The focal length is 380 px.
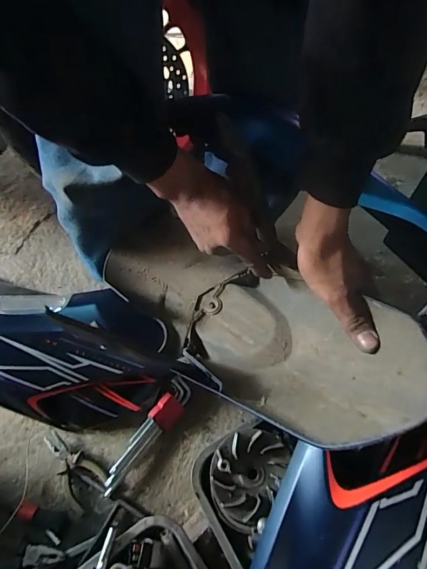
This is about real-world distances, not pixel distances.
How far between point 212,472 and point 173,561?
11.1 cm

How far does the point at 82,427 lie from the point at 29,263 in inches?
15.99

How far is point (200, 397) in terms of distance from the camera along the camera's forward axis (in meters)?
0.695

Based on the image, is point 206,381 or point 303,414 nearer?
point 303,414

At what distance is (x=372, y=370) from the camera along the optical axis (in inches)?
12.54

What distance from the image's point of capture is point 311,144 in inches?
11.75

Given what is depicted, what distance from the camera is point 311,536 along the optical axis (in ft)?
1.119

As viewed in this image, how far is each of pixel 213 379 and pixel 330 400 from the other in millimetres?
112

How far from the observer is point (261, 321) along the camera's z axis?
18.31 inches

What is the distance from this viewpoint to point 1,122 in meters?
0.695

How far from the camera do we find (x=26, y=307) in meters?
0.646

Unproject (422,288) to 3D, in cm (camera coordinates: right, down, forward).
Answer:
(44.6, 0.7, 81.1)

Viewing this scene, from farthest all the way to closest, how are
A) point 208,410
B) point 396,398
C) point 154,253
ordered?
point 208,410 > point 154,253 > point 396,398

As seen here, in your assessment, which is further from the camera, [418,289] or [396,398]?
[418,289]

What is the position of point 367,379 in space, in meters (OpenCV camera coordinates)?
(0.128, 0.079, 0.318)

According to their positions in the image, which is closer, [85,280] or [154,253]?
[154,253]

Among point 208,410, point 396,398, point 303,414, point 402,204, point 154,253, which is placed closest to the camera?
point 396,398

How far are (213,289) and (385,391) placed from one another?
27.4 cm

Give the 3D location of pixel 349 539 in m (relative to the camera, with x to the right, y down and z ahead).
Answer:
(0.117, 0.219, 0.327)

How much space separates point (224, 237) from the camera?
38.8 cm

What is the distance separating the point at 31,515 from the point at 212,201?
21.99 inches

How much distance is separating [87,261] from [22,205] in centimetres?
50.1

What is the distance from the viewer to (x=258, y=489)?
491mm
